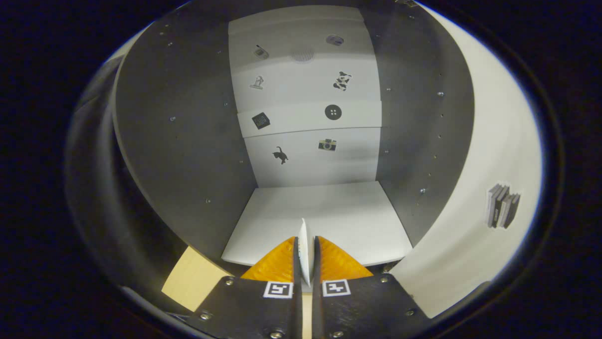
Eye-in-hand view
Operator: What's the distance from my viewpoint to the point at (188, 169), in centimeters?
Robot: approx. 20.9 centimeters
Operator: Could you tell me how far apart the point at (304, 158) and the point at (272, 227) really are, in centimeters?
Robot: approx. 21.8 centimeters
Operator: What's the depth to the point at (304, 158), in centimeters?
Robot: approx. 42.8 centimeters
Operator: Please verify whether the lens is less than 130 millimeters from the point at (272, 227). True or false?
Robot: false
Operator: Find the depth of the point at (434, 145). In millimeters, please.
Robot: approx. 160 millimeters
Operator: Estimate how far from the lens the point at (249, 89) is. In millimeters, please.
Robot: approx. 350 millimeters
